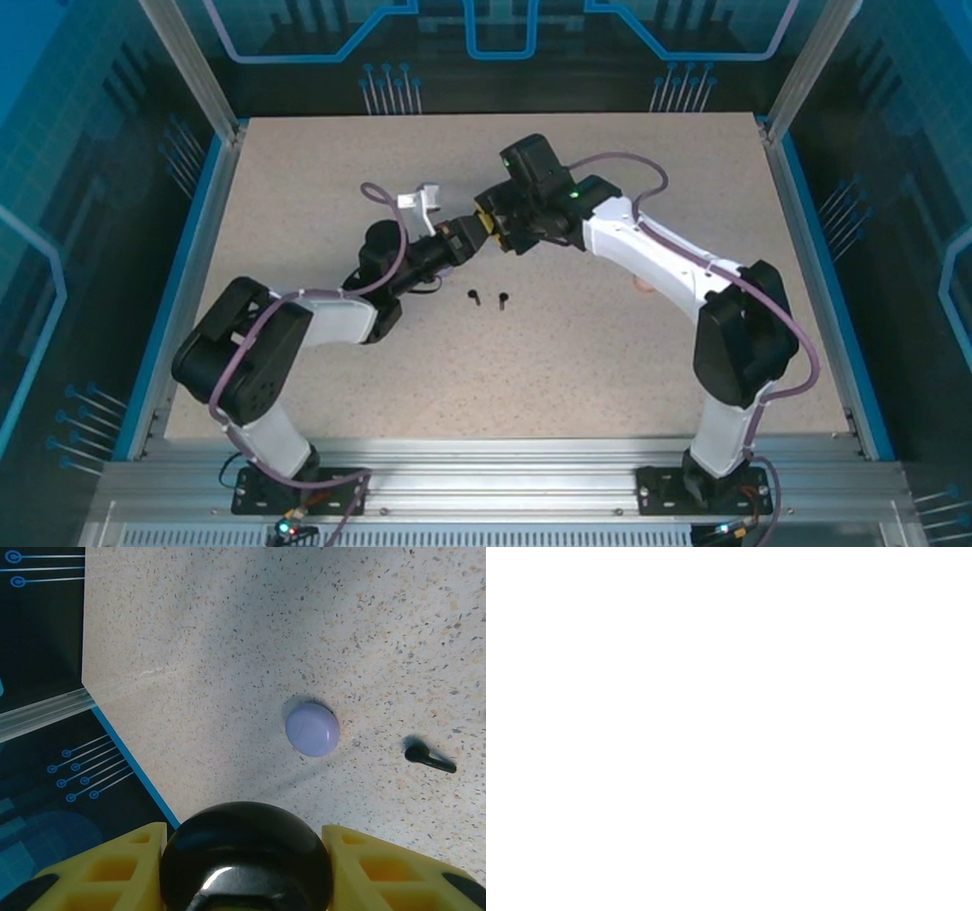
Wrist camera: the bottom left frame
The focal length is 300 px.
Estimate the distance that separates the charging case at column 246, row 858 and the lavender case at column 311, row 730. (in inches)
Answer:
Approx. 7.5 inches
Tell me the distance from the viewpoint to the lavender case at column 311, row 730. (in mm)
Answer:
Approx. 251 millimetres
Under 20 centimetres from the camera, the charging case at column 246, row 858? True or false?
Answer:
True
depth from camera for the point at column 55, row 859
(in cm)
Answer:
Approx. 55.2 centimetres
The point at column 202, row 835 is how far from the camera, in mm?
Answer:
Approx. 75 millimetres
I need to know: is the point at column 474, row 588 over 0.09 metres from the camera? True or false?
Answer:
True
